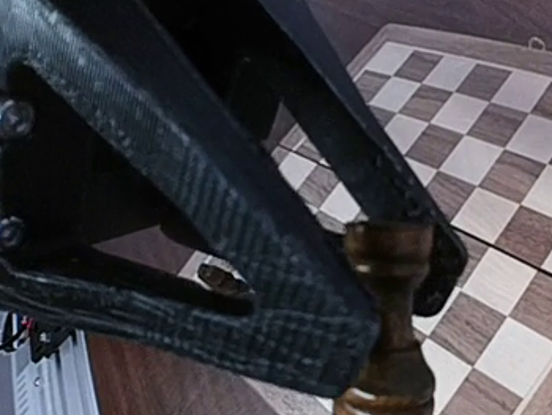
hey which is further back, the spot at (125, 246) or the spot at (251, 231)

I'd go with the spot at (125, 246).

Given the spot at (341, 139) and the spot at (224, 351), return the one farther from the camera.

The spot at (341, 139), I'd say.

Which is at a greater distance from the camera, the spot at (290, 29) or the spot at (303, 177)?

Probably the spot at (303, 177).

